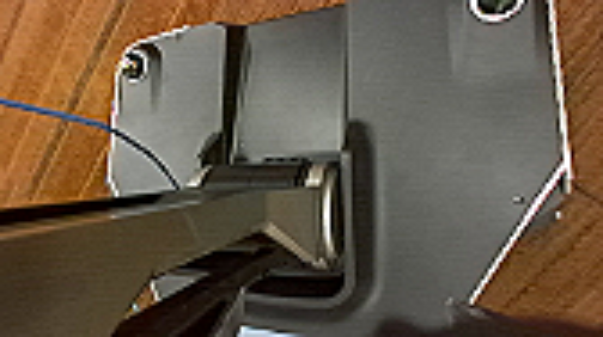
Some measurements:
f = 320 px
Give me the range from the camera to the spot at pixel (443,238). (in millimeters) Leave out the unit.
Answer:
369
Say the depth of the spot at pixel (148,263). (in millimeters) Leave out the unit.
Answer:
143
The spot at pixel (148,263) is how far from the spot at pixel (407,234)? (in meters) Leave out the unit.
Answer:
0.304
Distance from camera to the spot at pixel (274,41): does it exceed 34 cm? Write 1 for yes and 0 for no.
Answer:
1
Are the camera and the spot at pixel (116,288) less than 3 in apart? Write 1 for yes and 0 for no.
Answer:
0
